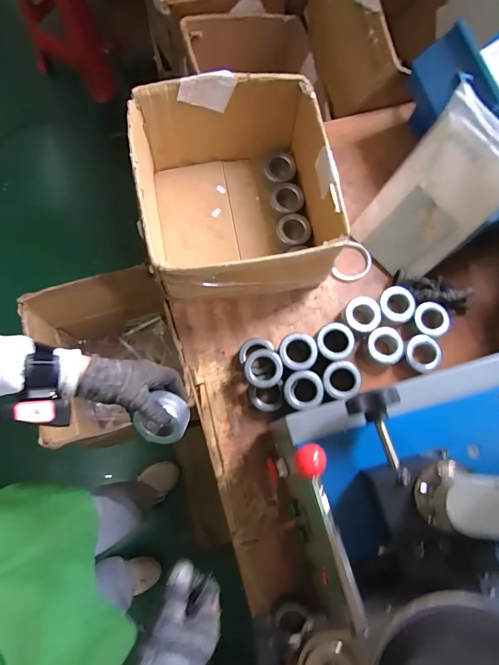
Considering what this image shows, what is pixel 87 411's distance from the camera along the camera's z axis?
851 millimetres

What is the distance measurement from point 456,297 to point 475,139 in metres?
0.263

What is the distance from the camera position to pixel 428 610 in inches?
10.36

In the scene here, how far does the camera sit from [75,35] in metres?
1.441

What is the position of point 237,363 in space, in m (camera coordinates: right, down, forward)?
(-0.025, 0.065, 0.698)

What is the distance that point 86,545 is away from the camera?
2.200 ft

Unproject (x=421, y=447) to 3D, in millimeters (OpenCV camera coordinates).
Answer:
(225, 154, 470)

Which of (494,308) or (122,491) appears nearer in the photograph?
(494,308)

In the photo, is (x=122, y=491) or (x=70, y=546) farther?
(x=122, y=491)

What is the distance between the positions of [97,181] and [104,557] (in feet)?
5.357

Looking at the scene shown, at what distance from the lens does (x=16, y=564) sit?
0.440m

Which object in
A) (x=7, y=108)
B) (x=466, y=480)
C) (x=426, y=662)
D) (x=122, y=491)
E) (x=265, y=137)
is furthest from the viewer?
(x=7, y=108)

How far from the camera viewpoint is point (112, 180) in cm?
179.7

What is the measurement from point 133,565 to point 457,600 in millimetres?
1106

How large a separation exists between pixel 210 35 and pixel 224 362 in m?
0.814

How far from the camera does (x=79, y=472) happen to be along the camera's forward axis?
1.147m

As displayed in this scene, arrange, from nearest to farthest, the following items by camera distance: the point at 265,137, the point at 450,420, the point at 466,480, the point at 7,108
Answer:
the point at 466,480, the point at 450,420, the point at 265,137, the point at 7,108

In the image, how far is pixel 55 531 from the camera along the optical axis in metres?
0.574

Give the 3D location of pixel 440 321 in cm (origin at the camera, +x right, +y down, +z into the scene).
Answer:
(36.7, -1.6, 71.4)

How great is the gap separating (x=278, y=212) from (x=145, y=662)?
28.77 inches

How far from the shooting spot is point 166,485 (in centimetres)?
117.1

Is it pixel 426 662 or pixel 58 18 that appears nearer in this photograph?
pixel 426 662

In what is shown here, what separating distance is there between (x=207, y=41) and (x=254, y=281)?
0.715 meters
